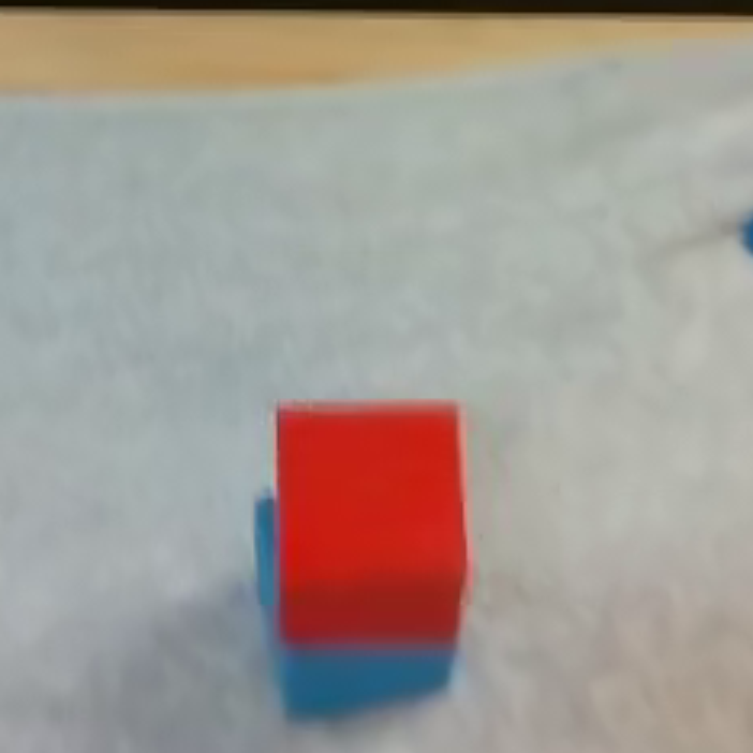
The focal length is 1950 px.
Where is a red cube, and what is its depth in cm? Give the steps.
Location: (371, 561)
Edge pixels: (371, 407), (371, 641)
Apparent size = 641 - 407 = 234 px
Physical size: about 5.0 cm
Depth = focal length * physical size / apparent size = 1950 * 5.0 / 234 = 41.7 cm
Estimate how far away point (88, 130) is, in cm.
54.9
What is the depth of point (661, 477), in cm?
48.7
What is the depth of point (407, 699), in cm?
45.4
